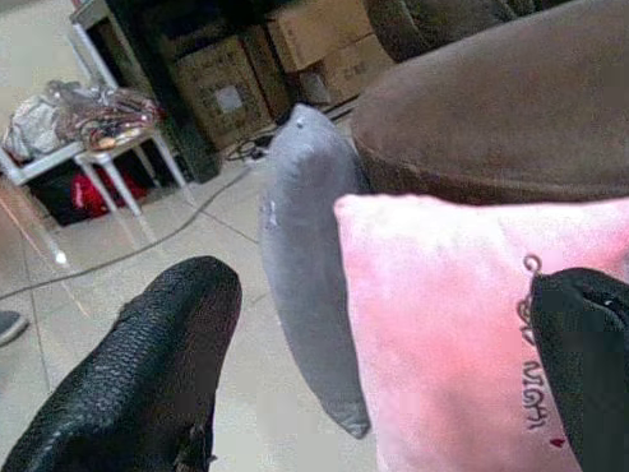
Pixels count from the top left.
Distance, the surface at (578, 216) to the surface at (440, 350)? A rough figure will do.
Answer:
142 millimeters
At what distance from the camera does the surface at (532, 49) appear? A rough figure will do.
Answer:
493 millimeters
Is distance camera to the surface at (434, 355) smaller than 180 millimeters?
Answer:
no
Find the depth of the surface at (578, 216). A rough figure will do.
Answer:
349 millimeters
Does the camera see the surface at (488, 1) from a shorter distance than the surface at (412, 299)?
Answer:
no
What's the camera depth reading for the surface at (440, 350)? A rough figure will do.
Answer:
401 millimeters
